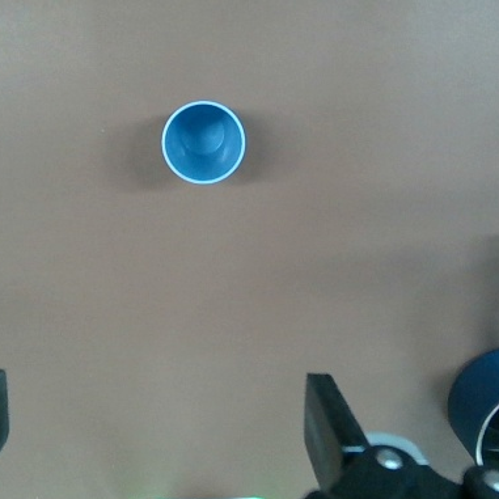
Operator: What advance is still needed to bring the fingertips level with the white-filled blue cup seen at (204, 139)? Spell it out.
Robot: Forty-three centimetres.
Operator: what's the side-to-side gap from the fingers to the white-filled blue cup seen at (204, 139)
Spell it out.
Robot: Right three centimetres.
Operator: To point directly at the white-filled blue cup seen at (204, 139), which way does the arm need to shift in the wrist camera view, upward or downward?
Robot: Up.
